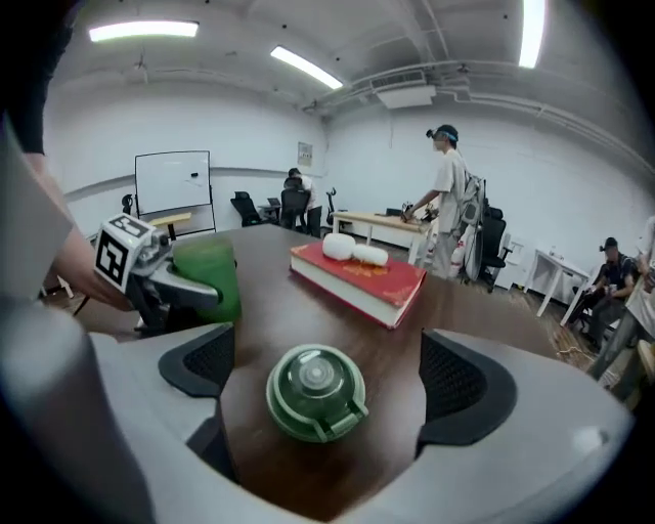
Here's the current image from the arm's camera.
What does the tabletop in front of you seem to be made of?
Dark brown wood
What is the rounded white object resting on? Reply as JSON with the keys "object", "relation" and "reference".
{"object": "rounded white object", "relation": "on", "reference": "book"}
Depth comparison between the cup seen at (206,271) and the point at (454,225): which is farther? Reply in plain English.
Of the cup seen at (206,271) and the point at (454,225), the more distant from the viewpoint is the point at (454,225).
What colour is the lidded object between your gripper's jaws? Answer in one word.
Green
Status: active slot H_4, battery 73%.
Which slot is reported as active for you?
The active slot is H_4.
